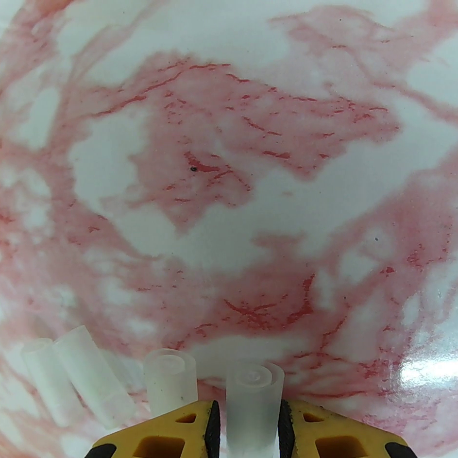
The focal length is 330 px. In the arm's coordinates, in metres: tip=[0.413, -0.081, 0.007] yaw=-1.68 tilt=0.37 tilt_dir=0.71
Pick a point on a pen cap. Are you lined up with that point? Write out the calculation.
Pen cap: pixel (254, 385)
Going straight down, the gripper lands at: (230, 402)
Offset right in the image ≈ 0.009 m
Offset up in the image ≈ 0.014 m
Image right, in the arm's axes = (cos(yaw), sin(yaw)) = (cos(-1.68), sin(-1.68)) = (-0.109, -0.994)
Image up, in the arm's axes = (-sin(yaw), cos(yaw)) = (0.994, -0.109)
Move = offset right × image right + offset up × image up = 0.009 × (-0.109, -0.994) + 0.014 × (0.994, -0.109) = (0.013, -0.010) m
Goal = tip + move = (0.413, -0.081) + (0.013, -0.010) = (0.426, -0.091) m
Length of the move = √(0.013² + (-0.010)²) = 0.016 m
Lined up (within 0.02 m)? 0.016 < 0.02, so yes
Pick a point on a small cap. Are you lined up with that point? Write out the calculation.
Small cap: pixel (49, 377)
Going straight down, the gripper lands at: (230, 402)
Offset right in the image ≈ -0.075 m
Offset up in the image ≈ -0.008 m, after correcting for the viewing angle (in raw pixels, the point is above the landing spot)
Image right, in the arm's axes = (cos(yaw), sin(yaw)) = (cos(-1.68), sin(-1.68)) = (-0.109, -0.994)
Image up, in the arm's axes = (-sin(yaw), cos(yaw)) = (0.994, -0.109)
Move = offset right × image right + offset up × image up = -0.075 × (-0.109, -0.994) + (-0.008) × (0.994, -0.109) = (0.000, 0.075) m
Goal = tip + move = (0.413, -0.081) + (0.000, 0.075) = (0.413, -0.006) m
Length of the move = √(0.000² + 0.075²) = 0.075 m
Lined up (within 0.02 m)? 0.075 ≥ 0.02, so no
